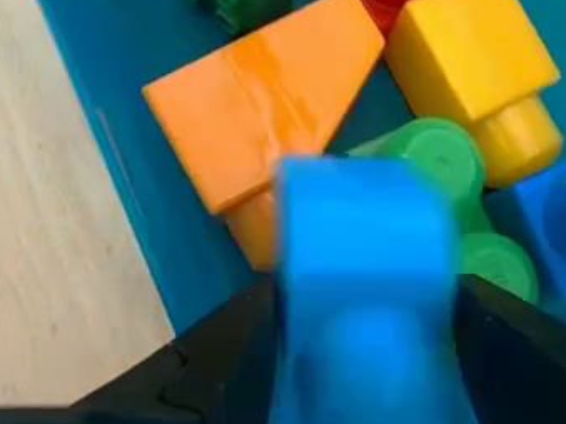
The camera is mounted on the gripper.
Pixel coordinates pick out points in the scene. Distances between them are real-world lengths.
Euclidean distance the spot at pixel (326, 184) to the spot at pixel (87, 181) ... 96 millimeters
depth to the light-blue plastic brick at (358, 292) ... 92 millimeters
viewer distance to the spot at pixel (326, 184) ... 99 millimeters
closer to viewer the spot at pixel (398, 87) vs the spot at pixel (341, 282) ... The spot at pixel (341, 282)
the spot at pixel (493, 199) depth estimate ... 144 millimeters
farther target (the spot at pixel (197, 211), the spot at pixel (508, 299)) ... The spot at pixel (197, 211)
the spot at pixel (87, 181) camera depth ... 167 millimeters
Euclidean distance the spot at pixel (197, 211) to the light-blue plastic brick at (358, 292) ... 84 millimeters
